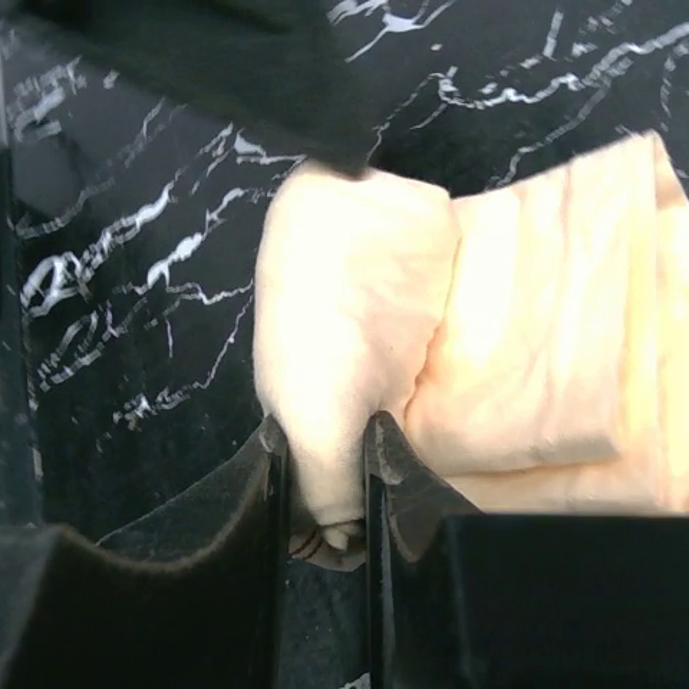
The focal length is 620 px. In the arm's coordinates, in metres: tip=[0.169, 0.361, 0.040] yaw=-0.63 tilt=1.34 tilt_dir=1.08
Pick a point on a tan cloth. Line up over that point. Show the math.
Tan cloth: at (557, 346)
Going straight down, the gripper lands at: (330, 424)
Error right in the image ≈ 0.055 m
Error up in the image ≈ 0.008 m
Image right, in the arm's axes = (cos(yaw), sin(yaw)) = (cos(-0.63), sin(-0.63)) = (0.808, -0.589)
Image up, in the arm's axes = (-sin(yaw), cos(yaw)) = (0.589, 0.808)
Move = error right × image right + error up × image up = 0.055 × (0.808, -0.589) + 0.008 × (0.589, 0.808) = (0.049, -0.026) m
New position = tip + move = (0.169, 0.361) + (0.049, -0.026) = (0.218, 0.335) m
Length of the move = √(0.049² + (-0.026)²) = 0.055 m
Already lined up (within 0.02 m)? 0.055 ≥ 0.02, so no
